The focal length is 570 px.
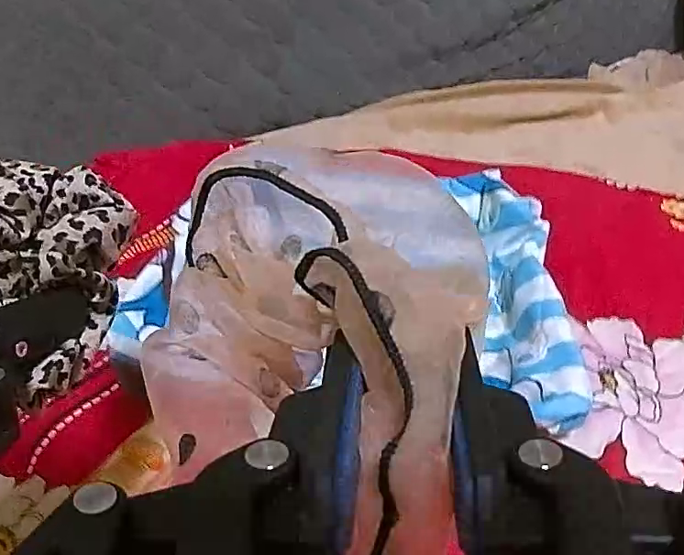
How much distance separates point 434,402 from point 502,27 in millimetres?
954

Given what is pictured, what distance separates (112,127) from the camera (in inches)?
28.24

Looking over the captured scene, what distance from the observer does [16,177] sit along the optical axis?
0.167 m

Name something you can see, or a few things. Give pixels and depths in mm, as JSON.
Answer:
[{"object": "sheer beige scrunchie", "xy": [319, 293], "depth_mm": 118}]

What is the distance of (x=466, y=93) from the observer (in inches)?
32.90

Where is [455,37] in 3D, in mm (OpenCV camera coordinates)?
(185, -400, 865)

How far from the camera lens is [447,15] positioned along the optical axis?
33.06 inches

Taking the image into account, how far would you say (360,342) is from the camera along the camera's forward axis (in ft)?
0.351

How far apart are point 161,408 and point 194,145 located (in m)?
0.593

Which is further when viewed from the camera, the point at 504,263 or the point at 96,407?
the point at 504,263

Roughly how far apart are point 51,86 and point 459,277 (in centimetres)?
72.1

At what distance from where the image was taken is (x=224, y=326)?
0.126 metres

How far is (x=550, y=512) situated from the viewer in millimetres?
68

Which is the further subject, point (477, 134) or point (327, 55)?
point (327, 55)

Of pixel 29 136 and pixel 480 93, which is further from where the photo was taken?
pixel 480 93

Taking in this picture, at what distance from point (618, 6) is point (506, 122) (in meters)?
0.530

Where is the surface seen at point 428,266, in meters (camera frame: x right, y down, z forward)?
(0.019, -0.002, 0.122)

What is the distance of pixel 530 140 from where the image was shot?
715mm
